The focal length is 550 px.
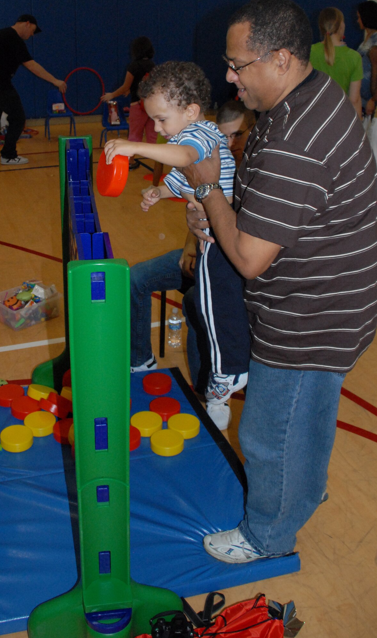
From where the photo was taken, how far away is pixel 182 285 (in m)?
2.66

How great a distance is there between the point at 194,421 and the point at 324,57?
3326mm

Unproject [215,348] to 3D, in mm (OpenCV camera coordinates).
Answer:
(104, 113, 2113)

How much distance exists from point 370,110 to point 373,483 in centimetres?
465

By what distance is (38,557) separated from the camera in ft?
5.81

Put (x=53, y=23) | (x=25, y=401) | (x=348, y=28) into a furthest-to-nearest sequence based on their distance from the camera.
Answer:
1. (x=348, y=28)
2. (x=53, y=23)
3. (x=25, y=401)

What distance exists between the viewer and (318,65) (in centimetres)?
438

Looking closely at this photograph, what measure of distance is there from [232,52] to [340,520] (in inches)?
63.8

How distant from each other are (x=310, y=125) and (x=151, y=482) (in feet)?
4.61

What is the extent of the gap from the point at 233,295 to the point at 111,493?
0.90 metres

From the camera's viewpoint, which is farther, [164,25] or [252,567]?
[164,25]

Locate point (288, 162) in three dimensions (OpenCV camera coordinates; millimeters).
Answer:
(219, -341, 1212)

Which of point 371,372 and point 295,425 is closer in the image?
point 295,425

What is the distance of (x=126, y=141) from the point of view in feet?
4.75

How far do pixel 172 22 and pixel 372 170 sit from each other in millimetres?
8564

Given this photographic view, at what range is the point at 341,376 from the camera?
1.50 metres

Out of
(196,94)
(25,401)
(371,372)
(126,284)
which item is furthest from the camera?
(371,372)

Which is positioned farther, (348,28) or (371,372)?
(348,28)

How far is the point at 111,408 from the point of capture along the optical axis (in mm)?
1255

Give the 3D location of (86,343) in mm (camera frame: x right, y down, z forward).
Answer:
(-215, 52, 1165)

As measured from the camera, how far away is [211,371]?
7.53 feet

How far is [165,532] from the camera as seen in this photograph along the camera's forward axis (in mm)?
1893

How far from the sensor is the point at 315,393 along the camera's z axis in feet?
4.93
